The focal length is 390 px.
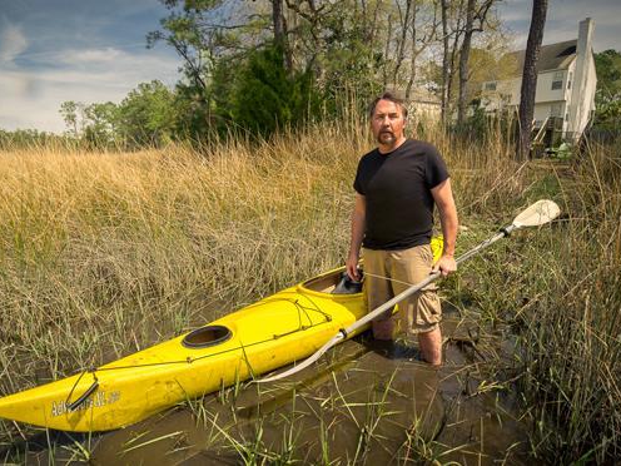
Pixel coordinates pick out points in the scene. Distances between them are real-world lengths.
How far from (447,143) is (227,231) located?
4420 mm

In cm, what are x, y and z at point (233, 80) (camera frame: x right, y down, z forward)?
(-389, -763, 1916)

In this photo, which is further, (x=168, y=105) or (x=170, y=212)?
(x=168, y=105)

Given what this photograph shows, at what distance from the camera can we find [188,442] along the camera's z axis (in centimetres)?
218

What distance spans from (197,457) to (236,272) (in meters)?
2.47

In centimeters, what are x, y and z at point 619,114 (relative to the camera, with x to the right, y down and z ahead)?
(266, -103, 356)

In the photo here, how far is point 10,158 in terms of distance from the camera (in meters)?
5.20

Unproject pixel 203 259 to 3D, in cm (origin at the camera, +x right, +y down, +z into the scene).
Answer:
(-126, 31, 444)

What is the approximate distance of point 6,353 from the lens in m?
2.89

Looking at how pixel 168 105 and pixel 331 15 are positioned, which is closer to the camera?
pixel 331 15

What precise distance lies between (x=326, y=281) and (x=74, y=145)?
506cm

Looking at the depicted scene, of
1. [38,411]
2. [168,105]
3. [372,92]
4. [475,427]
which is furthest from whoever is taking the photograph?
[168,105]

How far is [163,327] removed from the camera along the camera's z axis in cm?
348

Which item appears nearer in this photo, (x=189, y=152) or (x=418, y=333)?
(x=418, y=333)

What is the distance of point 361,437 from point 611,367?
1321 mm

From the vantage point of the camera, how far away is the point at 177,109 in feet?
79.5

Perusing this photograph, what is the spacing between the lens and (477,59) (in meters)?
29.5

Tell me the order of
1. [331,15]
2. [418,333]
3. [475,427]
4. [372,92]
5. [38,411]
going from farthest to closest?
[331,15], [372,92], [418,333], [475,427], [38,411]

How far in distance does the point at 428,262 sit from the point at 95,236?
3721 mm

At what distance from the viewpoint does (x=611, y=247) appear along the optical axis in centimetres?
236

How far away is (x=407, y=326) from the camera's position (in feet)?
9.68

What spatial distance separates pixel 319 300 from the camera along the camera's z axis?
318 cm

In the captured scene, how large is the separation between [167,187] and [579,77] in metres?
37.3
